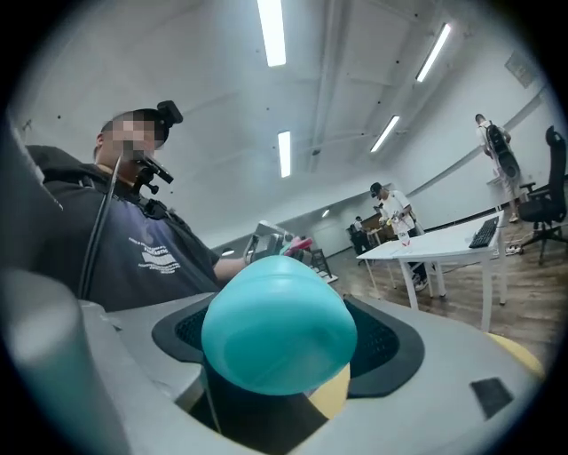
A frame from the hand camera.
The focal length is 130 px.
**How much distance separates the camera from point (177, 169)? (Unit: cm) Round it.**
278 cm.

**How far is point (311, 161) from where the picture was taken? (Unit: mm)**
That's 3993 mm.

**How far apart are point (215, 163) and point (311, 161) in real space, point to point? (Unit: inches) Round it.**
Estimated: 113 in.

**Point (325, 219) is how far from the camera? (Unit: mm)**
Close to 6687 mm.

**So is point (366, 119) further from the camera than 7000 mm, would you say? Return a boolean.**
false

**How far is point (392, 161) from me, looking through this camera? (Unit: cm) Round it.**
That's 396 cm.

